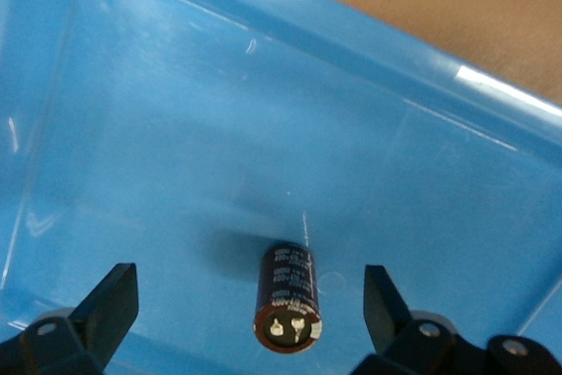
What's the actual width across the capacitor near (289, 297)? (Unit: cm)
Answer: 2.7
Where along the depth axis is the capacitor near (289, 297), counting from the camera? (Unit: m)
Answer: 0.167
